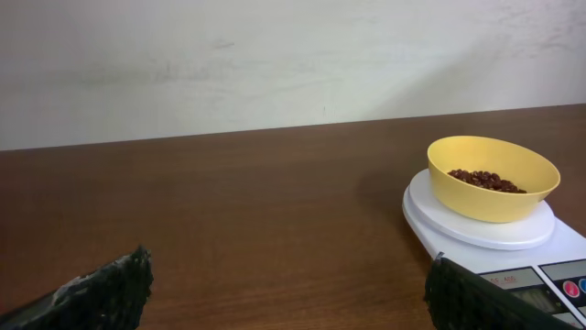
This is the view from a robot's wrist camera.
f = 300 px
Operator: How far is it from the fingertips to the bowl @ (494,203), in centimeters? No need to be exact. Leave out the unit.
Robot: 26
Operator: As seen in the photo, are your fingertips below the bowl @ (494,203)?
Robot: yes
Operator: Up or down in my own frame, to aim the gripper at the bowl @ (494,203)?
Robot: down
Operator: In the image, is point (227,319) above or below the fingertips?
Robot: below
